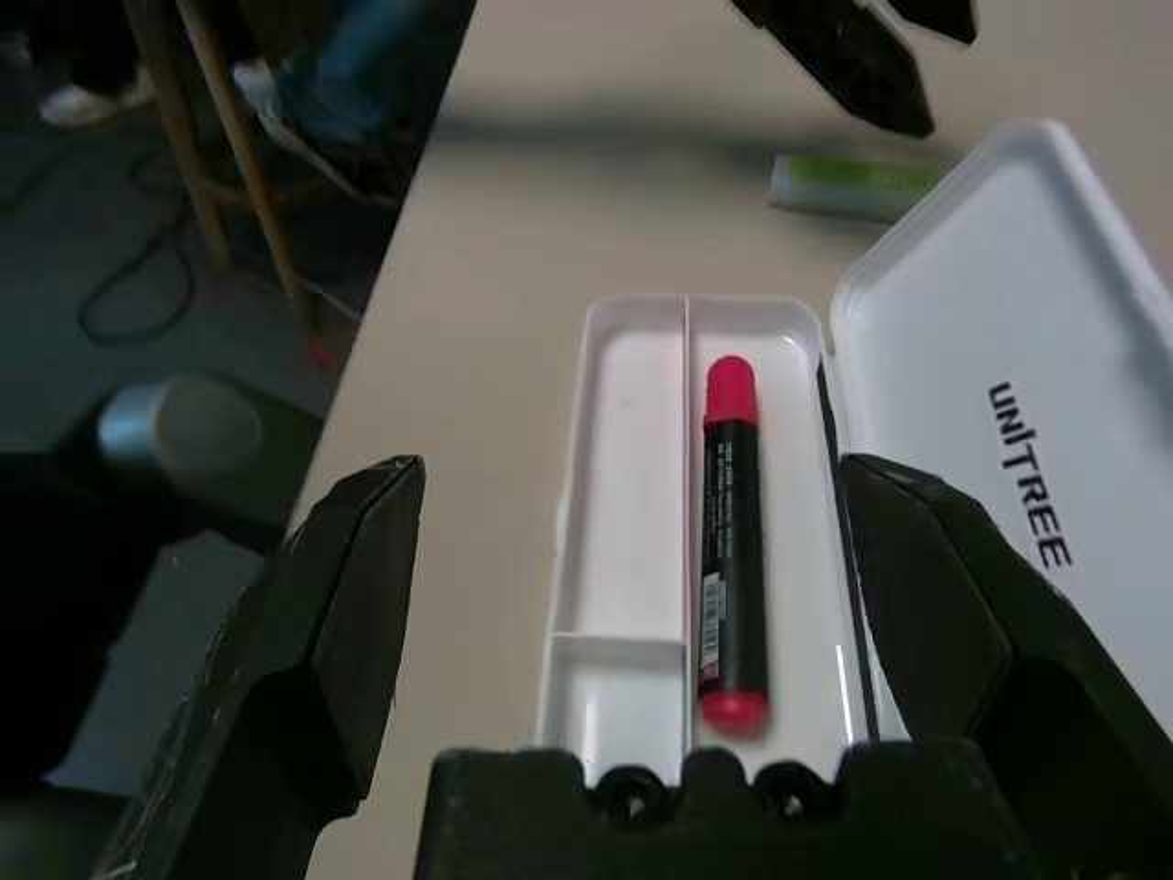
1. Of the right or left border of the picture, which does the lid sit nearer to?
Right
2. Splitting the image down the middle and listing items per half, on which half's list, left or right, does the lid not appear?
Left
